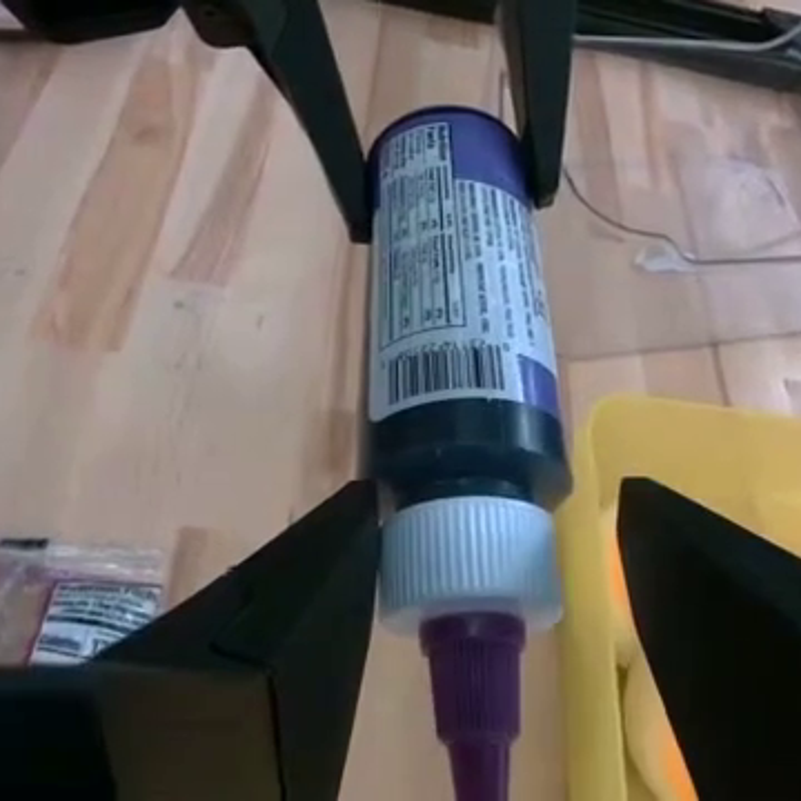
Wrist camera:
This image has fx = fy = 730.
Where does the white cap @ <468, 555> sit laterally compared with the fingertips? Tell me briefly. Answer: Roughly 0.3 in to the left.
